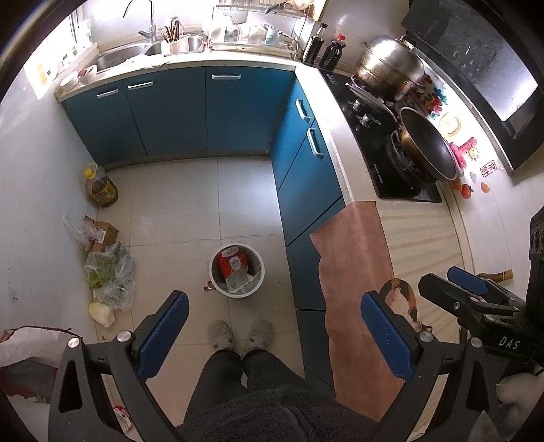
By my estimate, the oil jug @ (x=100, y=187) is 895mm from the camera.
Seen from the camera, the small scrap @ (x=207, y=287) lies at a depth of 1048mm.
Going straight from the white trash bin @ (x=215, y=263) to the wok @ (x=428, y=146) covers 1011mm.
distance from the small scrap @ (x=207, y=287) to the spot at pixel (x=416, y=264) is roughly 971mm
As for the white trash bin @ (x=215, y=263) and the wok @ (x=428, y=146), the farther away is the white trash bin.
The segment joining the spot at pixel (x=147, y=91) and the oil jug @ (x=100, y=187) has a length of 625mm.
In this image, the depth of the cardboard box @ (x=105, y=231) is roughly 870mm.
